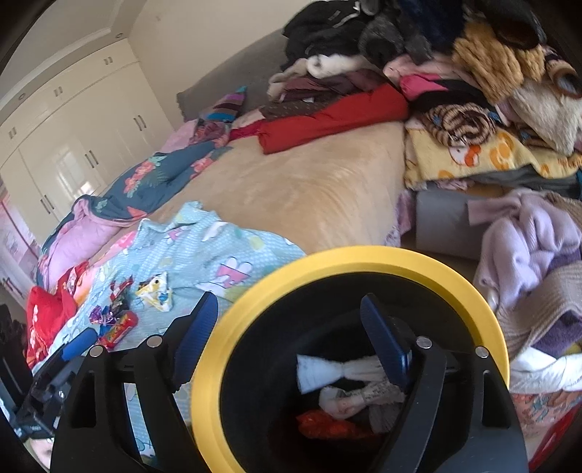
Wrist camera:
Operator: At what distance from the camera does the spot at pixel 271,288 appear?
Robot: 23.3 centimeters
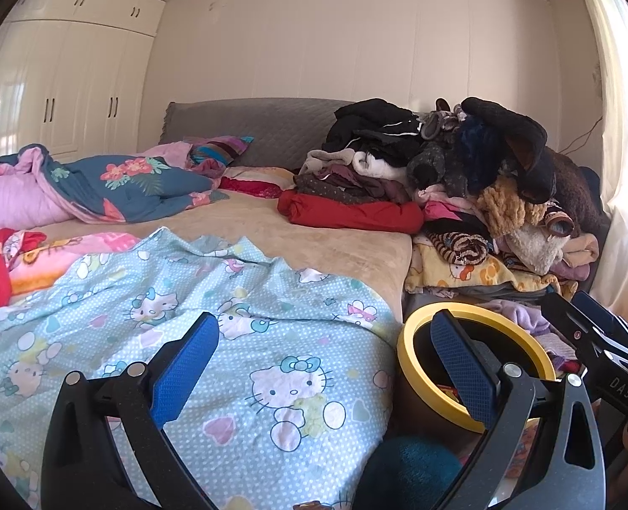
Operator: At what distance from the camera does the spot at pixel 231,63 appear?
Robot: 170.0 centimeters
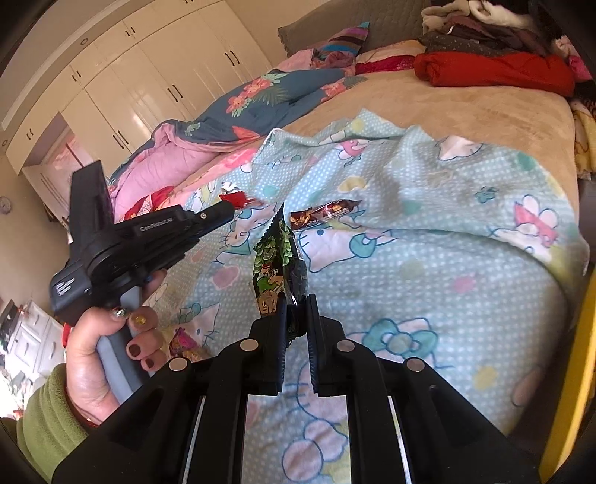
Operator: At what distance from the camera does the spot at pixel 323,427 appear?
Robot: 10.7 centimeters
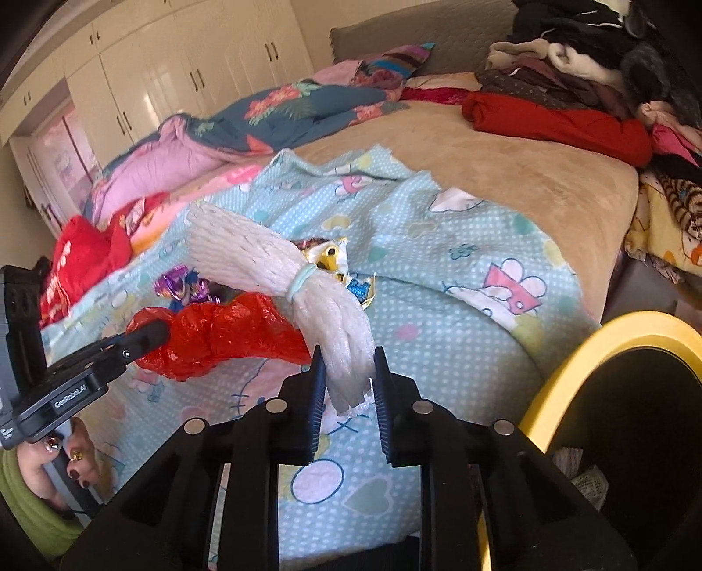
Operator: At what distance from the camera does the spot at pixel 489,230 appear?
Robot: 22.0 centimeters
